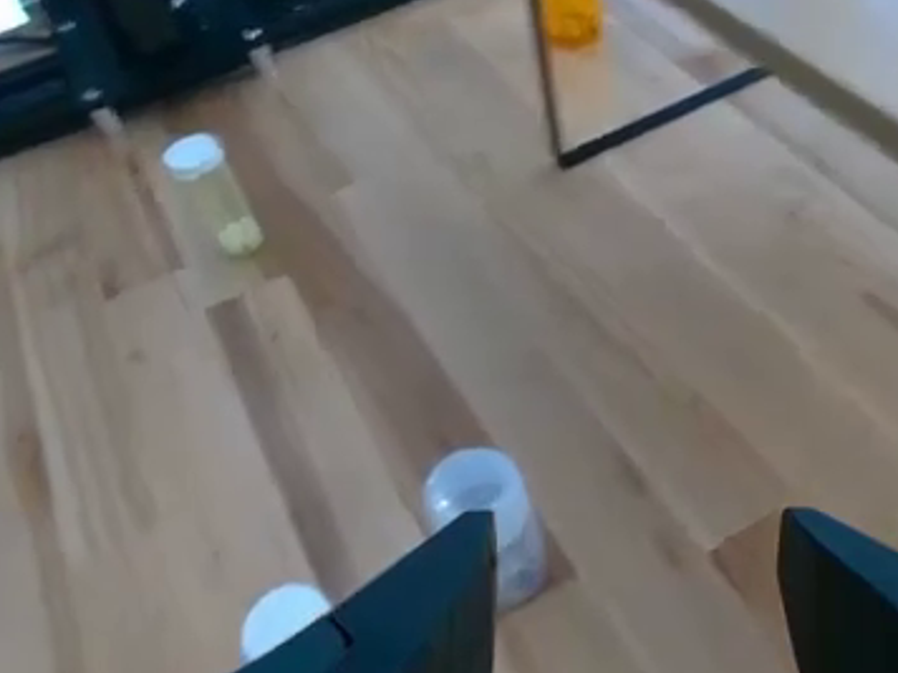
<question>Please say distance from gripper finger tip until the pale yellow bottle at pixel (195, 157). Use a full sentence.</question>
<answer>Measured from the fingertips, the pale yellow bottle at pixel (195, 157) is 36.7 cm away.</answer>
